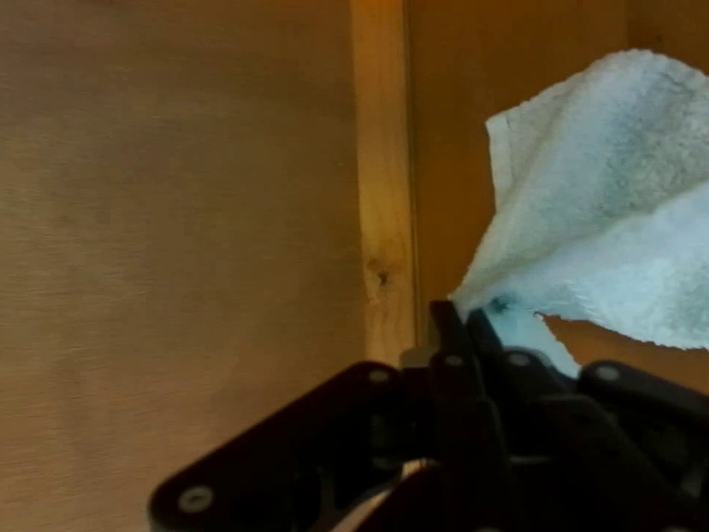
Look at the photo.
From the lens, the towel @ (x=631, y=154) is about 16.8 centimetres away.
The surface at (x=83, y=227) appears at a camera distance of 26.3 centimetres.
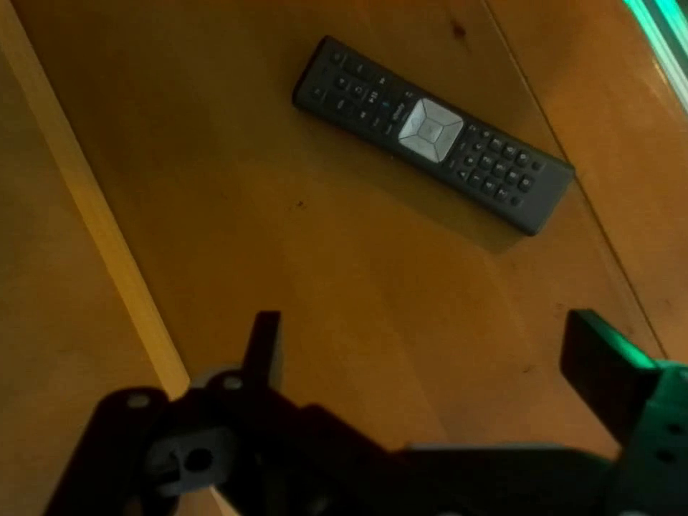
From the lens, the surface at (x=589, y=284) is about 36.3 centimetres away.
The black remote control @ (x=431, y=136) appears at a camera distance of 35.6 centimetres.
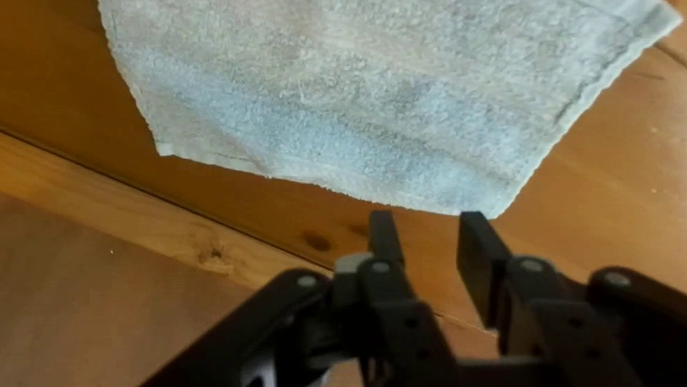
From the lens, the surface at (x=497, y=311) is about 14.1 centimetres away.
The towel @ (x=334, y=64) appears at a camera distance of 25.0 centimetres.
